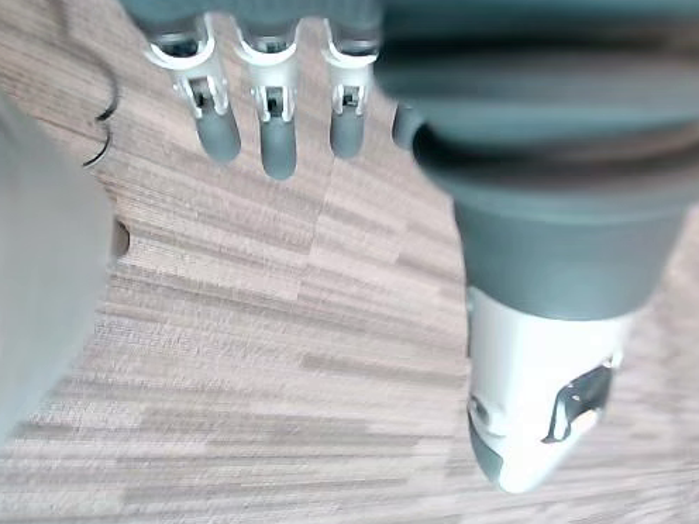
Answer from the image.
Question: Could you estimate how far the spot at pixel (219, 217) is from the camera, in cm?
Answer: 63.2 centimetres, roughly.

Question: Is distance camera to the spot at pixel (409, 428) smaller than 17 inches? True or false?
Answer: false

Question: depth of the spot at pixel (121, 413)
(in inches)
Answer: 22.2 inches, roughly.

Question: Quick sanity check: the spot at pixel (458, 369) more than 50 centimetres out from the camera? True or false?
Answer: true

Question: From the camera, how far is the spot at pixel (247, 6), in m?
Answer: That's 0.077 metres.

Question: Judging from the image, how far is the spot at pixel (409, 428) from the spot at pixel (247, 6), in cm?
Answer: roughly 94.2 centimetres

